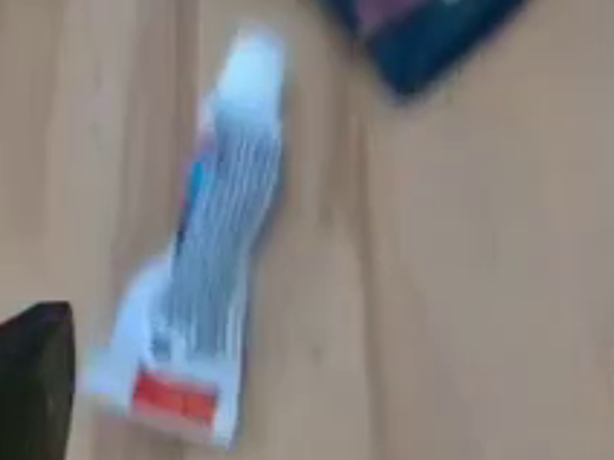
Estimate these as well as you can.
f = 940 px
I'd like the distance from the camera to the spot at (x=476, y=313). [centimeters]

21.5 cm

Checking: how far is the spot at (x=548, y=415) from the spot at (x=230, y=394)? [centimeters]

6.8 cm

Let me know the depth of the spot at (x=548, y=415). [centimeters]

20.2 cm

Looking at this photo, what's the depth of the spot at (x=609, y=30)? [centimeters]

23.5 cm

